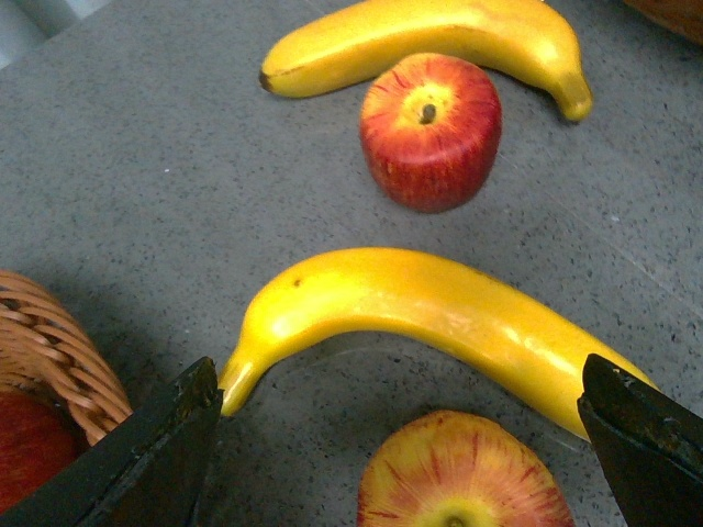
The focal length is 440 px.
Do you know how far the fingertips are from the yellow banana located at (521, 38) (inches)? 8.5 inches
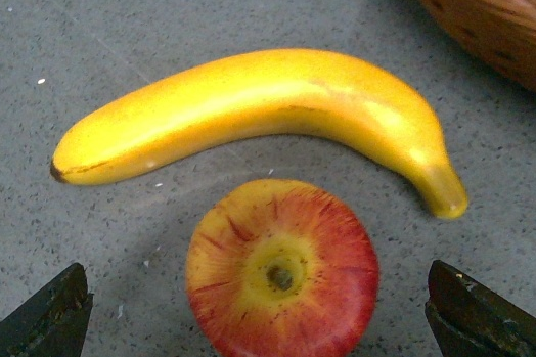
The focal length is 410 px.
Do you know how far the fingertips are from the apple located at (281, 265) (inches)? 1.4 inches
